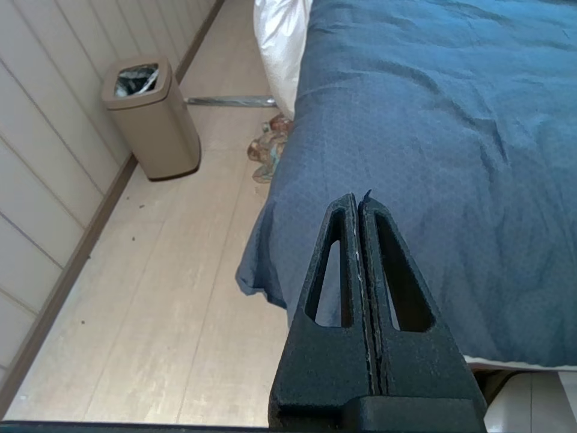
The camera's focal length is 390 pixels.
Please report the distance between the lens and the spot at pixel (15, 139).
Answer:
Roughly 0.982 m
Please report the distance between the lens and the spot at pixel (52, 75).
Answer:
Roughly 1.069 m
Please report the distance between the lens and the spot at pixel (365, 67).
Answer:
Roughly 0.456 m
